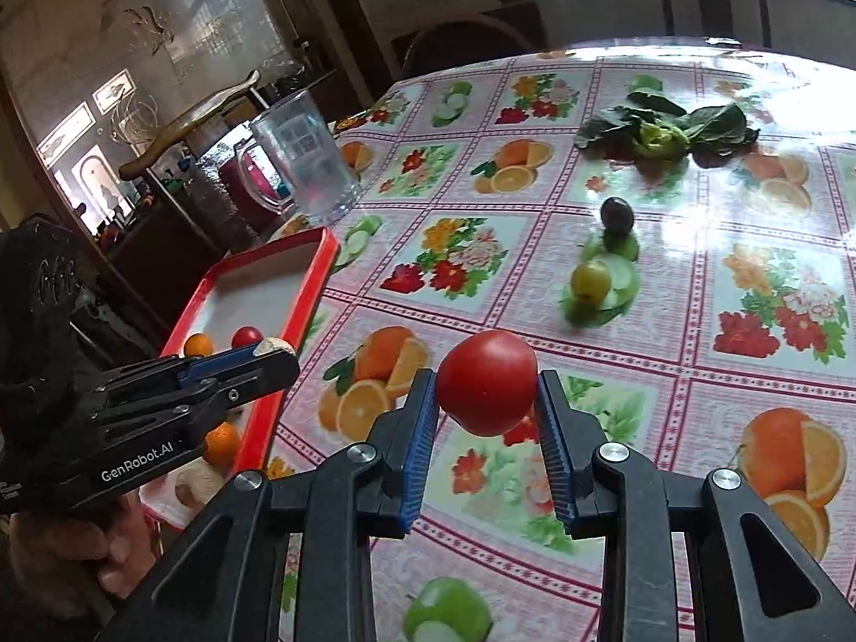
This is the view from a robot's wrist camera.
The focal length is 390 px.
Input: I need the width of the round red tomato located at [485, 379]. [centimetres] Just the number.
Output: 2.9
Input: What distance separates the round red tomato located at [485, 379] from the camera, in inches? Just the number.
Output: 4.2
